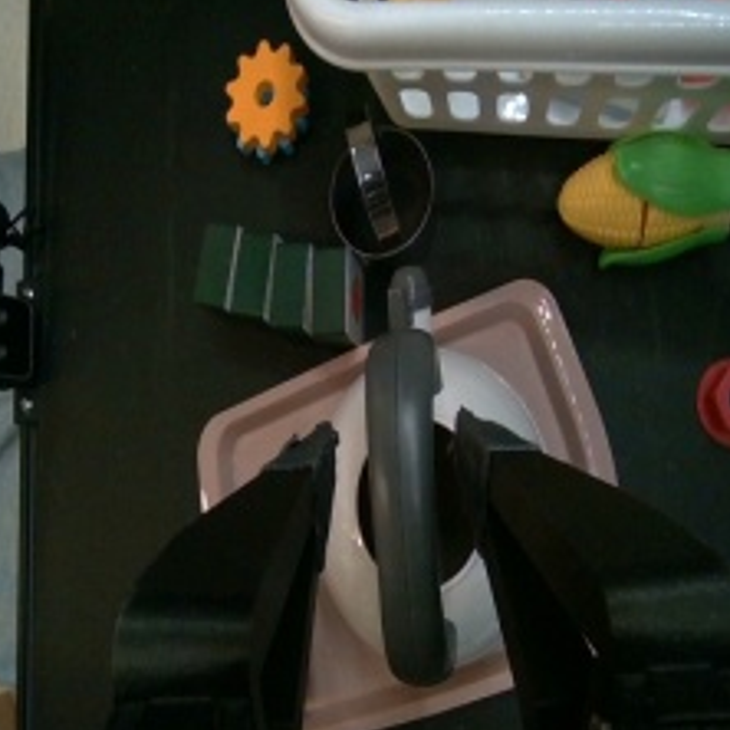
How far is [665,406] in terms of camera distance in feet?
0.791

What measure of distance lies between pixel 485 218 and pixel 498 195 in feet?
0.037

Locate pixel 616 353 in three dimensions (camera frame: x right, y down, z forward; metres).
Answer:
(0.122, -0.004, 0.249)

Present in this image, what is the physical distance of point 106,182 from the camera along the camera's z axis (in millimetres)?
333

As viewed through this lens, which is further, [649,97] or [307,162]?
[307,162]

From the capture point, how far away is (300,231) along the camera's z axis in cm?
29.7

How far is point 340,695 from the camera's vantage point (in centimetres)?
26.1

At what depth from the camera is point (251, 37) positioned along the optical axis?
12.55 inches

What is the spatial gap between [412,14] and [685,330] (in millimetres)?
169

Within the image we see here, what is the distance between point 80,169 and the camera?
33.9 cm

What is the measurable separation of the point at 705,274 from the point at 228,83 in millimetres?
265

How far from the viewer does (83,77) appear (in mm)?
346

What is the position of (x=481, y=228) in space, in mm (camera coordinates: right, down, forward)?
(61, -53, 270)

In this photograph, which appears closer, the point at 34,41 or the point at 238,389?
the point at 238,389

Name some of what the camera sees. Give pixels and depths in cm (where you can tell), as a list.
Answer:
- white metal kettle [392,504]
- pink rectangular plate [251,455]: 28.8 cm

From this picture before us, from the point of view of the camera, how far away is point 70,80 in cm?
34.8

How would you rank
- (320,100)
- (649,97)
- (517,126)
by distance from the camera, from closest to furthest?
(649,97) < (517,126) < (320,100)

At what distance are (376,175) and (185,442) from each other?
165 millimetres
